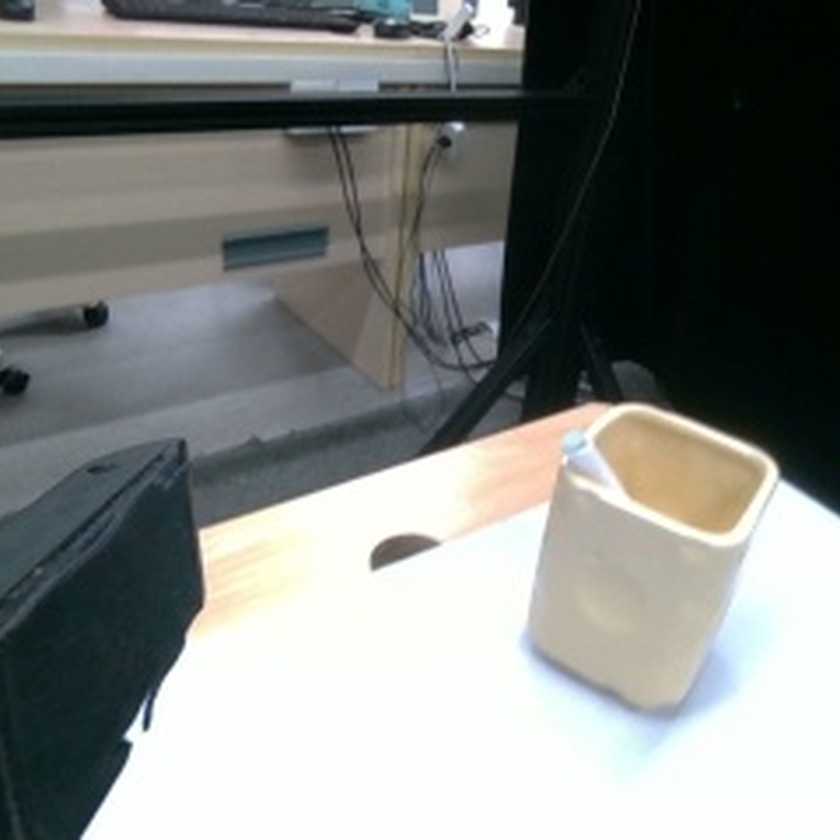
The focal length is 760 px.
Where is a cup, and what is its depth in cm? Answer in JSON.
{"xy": [642, 551], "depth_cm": 30.3}
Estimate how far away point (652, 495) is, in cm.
37.8
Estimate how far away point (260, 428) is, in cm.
160.3
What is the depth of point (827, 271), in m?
1.19
